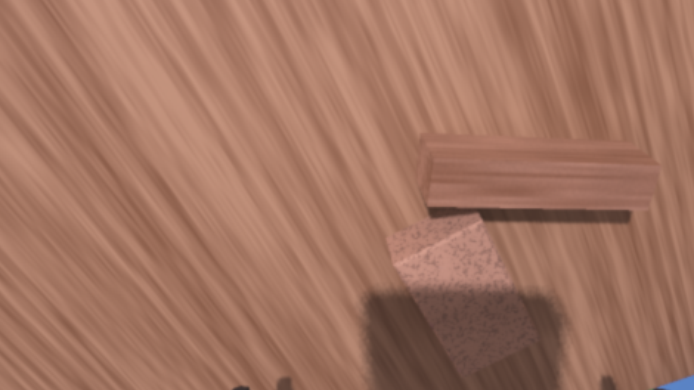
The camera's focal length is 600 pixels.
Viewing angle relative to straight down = 27 degrees
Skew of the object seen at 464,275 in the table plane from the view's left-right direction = 62 degrees
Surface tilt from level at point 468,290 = 0 degrees
